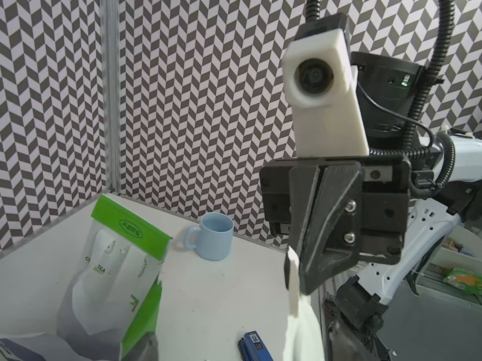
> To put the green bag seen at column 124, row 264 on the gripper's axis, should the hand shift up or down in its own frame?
down
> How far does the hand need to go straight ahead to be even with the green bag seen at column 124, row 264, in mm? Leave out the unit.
190
